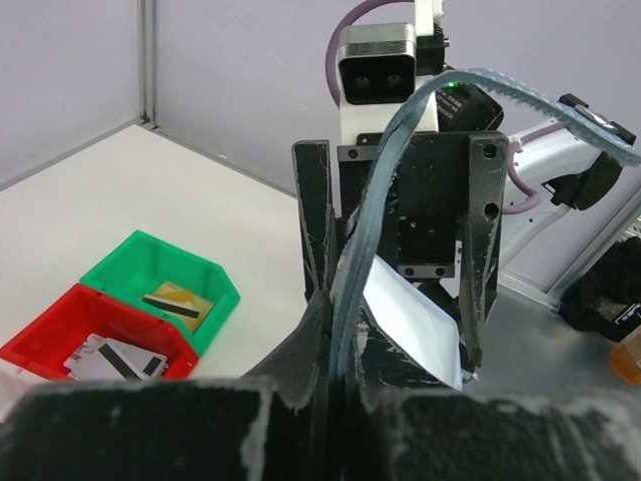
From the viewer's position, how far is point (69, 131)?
0.873 m

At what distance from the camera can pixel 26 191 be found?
2.527ft

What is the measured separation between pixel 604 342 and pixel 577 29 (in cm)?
60.2

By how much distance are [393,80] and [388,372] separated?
0.200 metres

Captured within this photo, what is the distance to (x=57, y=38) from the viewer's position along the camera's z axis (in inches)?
29.93

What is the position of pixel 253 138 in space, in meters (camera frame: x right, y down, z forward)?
(-0.150, -0.231, 0.996)

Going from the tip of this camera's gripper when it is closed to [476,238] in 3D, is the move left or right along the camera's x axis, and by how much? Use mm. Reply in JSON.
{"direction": "right", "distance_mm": 75}

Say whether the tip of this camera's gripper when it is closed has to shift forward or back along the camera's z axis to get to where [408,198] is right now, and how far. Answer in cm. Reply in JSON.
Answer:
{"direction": "forward", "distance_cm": 10.8}

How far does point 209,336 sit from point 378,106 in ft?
1.499

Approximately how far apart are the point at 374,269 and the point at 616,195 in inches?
30.85

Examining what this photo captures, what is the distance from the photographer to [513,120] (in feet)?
2.470

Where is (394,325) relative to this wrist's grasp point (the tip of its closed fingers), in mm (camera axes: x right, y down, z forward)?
(22, 13, 16)

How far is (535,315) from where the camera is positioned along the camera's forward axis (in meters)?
0.859

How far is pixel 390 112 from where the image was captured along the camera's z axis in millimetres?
258

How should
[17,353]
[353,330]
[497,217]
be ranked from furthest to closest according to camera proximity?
[17,353] > [497,217] > [353,330]

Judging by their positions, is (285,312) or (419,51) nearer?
(419,51)

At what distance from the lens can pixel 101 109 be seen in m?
0.926

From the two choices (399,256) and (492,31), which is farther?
(492,31)

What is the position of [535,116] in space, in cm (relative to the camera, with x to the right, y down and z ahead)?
(37.7, -21.7, 73.6)

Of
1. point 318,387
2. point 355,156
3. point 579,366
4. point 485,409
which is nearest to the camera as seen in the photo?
point 485,409

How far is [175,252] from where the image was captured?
0.657 meters

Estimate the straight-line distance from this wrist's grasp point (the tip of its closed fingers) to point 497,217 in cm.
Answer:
12.0

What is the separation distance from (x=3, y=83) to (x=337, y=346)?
2.760 ft

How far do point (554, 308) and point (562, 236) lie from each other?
159 mm

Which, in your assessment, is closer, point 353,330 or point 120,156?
point 353,330

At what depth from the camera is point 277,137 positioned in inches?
38.18

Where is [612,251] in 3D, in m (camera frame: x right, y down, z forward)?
(0.633, 0.023, 0.896)
